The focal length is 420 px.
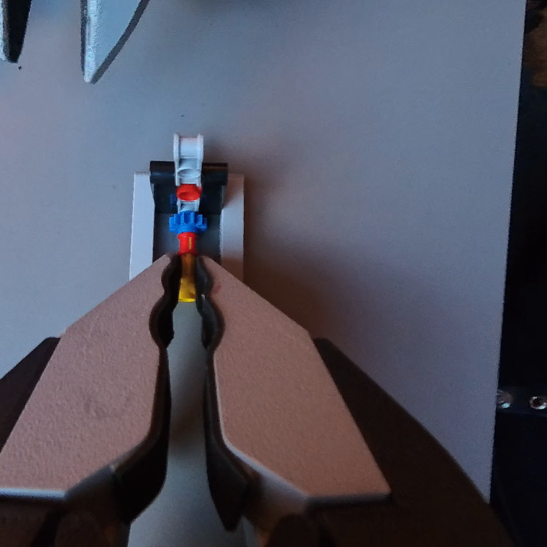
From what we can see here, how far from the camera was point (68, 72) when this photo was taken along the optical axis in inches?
6.59

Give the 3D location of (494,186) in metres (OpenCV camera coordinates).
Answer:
(0.083, -0.033, 0.191)

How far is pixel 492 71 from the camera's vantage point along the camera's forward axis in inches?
8.24

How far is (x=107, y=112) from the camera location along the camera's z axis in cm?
16.6

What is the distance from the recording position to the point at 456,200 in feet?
0.609

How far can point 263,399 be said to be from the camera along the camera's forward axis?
0.080 metres

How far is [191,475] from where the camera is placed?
131 millimetres

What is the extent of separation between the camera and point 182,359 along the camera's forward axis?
14.2 centimetres

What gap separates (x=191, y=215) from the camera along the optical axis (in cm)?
14.4

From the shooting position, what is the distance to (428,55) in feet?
0.675
